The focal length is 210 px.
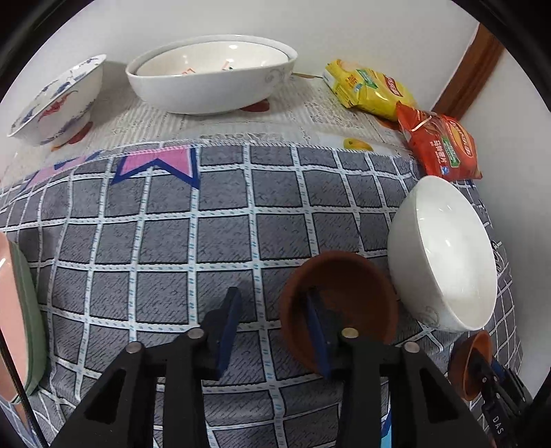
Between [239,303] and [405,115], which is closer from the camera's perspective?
[239,303]

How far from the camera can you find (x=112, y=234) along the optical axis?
126 millimetres

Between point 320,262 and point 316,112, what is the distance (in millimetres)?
205

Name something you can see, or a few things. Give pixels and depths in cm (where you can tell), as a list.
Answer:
- large white bowl (210, 79): 12.8 cm
- small brown bowl (348, 289): 12.7 cm
- blue-and-red patterned bowl (59, 100)

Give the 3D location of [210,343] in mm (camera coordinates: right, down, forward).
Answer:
(-24, 40, 72)

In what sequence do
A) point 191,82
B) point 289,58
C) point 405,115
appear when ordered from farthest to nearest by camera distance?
point 405,115, point 289,58, point 191,82

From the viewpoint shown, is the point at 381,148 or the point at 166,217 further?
the point at 381,148

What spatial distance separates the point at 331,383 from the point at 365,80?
0.33 metres

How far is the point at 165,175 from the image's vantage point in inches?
5.87

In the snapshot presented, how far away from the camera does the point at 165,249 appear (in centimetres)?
13.0

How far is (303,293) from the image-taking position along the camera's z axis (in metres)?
0.12

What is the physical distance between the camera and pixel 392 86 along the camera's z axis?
0.778 feet

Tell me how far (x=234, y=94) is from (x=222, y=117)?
0.141ft

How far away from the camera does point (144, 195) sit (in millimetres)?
142

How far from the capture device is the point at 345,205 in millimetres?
166

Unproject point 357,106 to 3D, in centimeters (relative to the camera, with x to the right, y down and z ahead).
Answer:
(12.2, -19.1, 24.2)

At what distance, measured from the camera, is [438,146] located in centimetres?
17.4

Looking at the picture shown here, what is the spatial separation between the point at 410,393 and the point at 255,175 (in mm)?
164
